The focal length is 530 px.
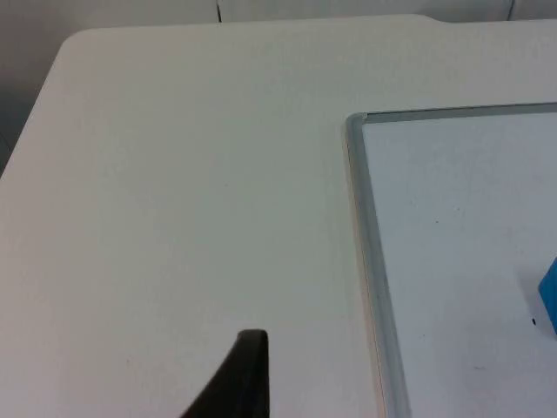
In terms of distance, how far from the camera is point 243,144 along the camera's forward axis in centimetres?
56.5

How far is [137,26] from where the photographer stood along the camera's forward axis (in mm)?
730

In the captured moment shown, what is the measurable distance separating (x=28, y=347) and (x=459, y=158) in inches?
16.73

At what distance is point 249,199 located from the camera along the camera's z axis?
0.512 m

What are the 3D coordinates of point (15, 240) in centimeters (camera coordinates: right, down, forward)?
(-24.1, 2.0, 48.8)

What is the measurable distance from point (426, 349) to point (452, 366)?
0.022 m

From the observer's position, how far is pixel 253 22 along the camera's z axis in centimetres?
72.9

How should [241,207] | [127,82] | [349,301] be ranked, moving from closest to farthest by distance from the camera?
1. [349,301]
2. [241,207]
3. [127,82]

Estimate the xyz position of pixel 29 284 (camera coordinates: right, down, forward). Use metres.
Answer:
(-0.214, 0.056, 0.456)

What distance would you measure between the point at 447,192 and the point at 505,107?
0.149m

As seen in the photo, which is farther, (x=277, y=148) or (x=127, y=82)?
(x=127, y=82)

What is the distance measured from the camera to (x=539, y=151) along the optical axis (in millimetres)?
539

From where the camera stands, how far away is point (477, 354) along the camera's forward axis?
15.70 inches

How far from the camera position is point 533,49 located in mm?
663

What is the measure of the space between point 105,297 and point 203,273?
8.1 centimetres

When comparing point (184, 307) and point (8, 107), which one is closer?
point (184, 307)

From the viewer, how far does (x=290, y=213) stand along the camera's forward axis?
498 millimetres

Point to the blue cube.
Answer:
(548, 295)
